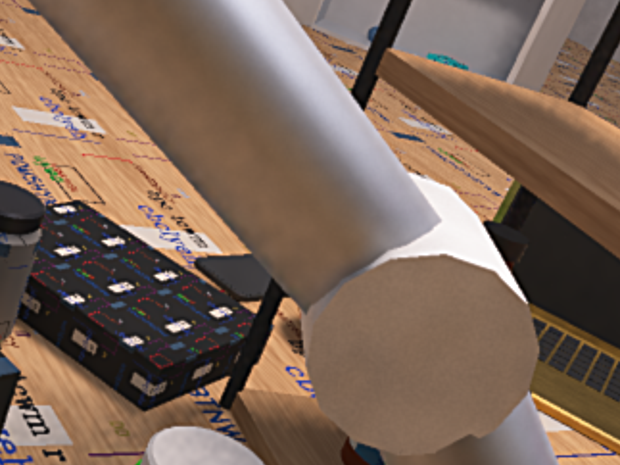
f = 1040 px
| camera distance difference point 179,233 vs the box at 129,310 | 274 millimeters. |
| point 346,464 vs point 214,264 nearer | Point 346,464. |
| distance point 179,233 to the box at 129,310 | 279 millimeters. |
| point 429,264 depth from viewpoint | 260 millimeters. |
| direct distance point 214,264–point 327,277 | 695 millimeters. |
